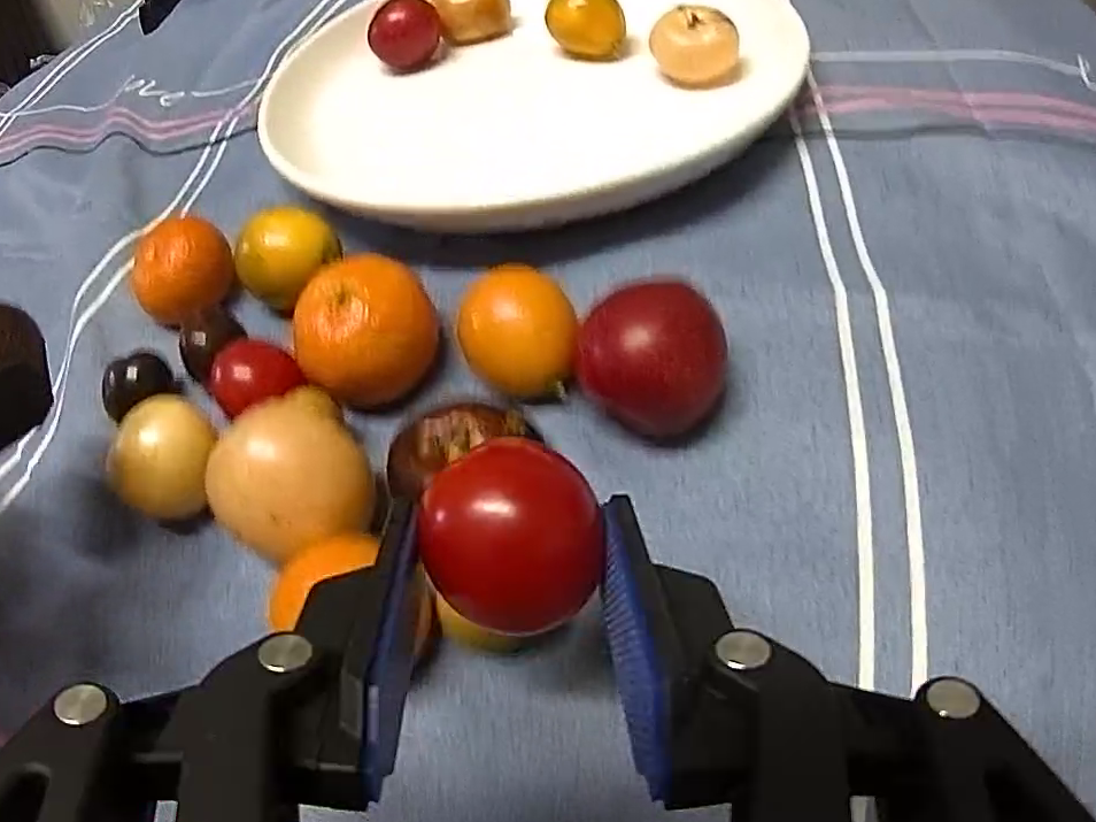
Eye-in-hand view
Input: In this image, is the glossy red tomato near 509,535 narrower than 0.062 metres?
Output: yep
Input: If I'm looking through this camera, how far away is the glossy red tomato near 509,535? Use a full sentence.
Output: Looking through the camera, the glossy red tomato near 509,535 is about 10.3 centimetres away.
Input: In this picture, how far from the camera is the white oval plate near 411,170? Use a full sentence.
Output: In camera coordinates, the white oval plate near 411,170 has a depth of 29.7 centimetres.
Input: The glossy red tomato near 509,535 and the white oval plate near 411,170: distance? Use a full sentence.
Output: A straight line from the glossy red tomato near 509,535 to the white oval plate near 411,170 would be 22.3 centimetres long.
